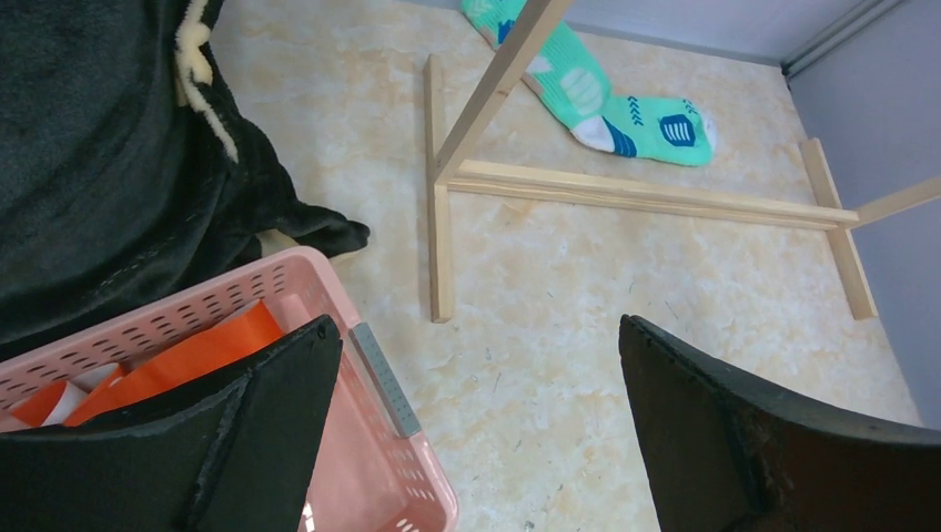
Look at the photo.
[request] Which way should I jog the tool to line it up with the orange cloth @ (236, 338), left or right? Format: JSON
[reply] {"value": "left"}
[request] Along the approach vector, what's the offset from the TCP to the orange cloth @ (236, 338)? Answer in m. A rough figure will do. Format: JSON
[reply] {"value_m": 0.09}
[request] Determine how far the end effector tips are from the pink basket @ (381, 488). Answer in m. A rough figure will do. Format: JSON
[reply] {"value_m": 0.27}
